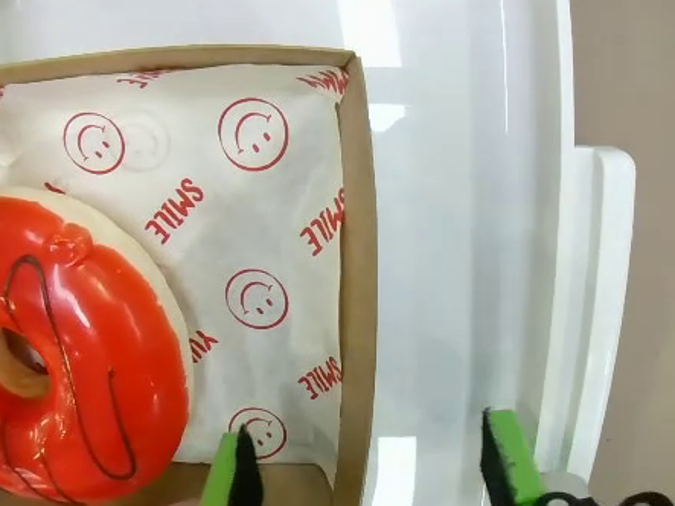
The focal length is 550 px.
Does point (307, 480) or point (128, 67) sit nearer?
point (128, 67)

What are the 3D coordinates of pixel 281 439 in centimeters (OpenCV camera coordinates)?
(-1.7, 5.8, 16.6)

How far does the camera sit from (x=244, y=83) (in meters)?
0.133

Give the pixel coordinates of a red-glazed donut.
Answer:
(38, 361)

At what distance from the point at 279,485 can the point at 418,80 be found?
5.02 inches

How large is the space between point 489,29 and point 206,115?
0.079 m

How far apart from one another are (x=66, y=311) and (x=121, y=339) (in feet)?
0.050

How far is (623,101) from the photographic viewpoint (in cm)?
14.1

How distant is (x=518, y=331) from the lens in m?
0.159

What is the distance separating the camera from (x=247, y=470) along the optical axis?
0.429 feet

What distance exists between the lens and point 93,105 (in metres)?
0.132

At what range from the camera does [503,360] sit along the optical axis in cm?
16.3

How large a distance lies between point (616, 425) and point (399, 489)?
3.11 inches

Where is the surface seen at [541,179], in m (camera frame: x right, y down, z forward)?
(0.056, -0.021, 0.145)

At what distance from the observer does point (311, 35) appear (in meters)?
0.136

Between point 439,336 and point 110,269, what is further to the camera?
point 439,336

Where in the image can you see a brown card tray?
[357,264]

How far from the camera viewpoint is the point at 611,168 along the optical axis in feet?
0.440
